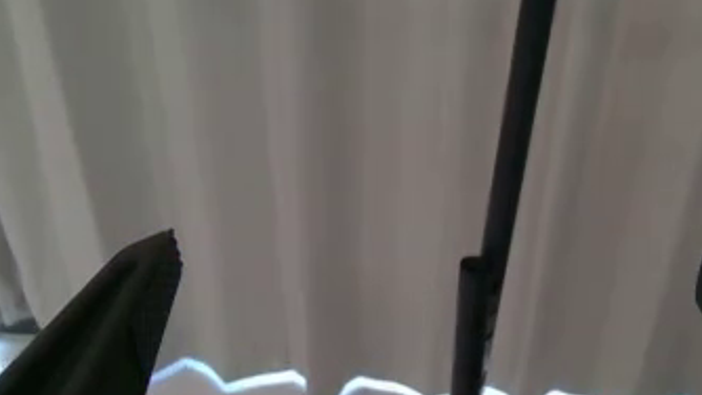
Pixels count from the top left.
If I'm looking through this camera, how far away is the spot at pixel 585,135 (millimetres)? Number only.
1086

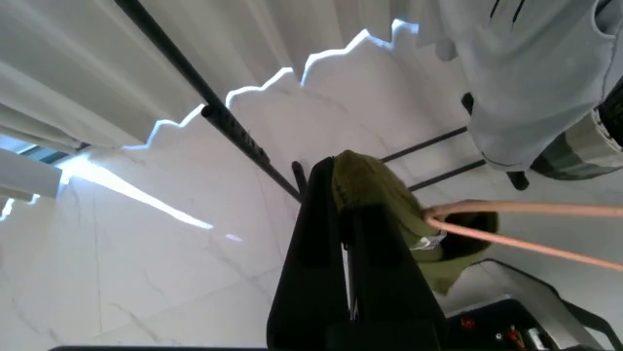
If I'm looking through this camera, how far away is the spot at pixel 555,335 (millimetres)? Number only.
723

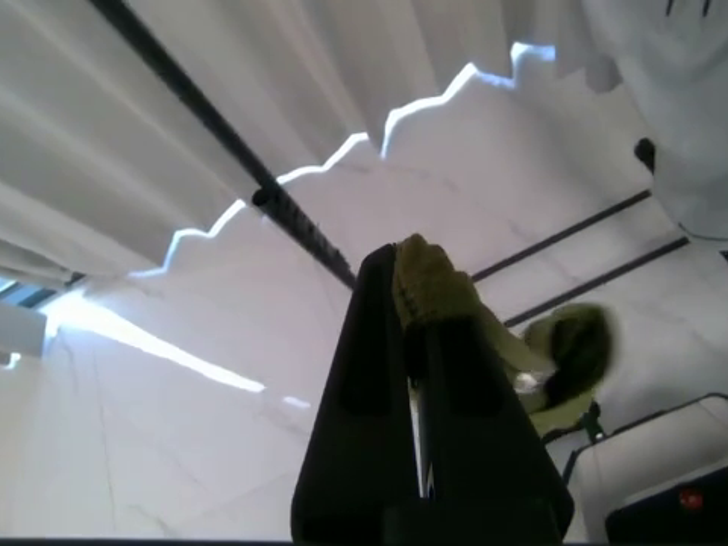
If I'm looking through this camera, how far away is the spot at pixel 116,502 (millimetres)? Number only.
1325

